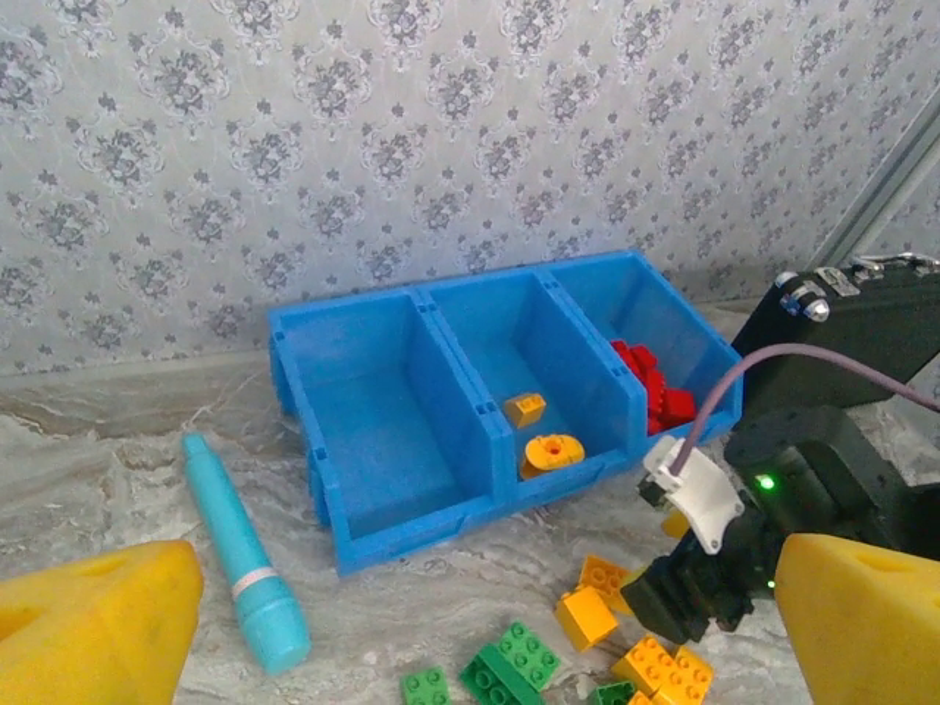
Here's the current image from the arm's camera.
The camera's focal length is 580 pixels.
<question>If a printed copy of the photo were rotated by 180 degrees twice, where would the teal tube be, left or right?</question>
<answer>Left.</answer>
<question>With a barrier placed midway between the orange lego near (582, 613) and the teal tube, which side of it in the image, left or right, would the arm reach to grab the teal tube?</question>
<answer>Left.</answer>
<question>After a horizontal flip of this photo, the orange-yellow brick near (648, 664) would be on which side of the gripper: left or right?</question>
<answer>Left.</answer>
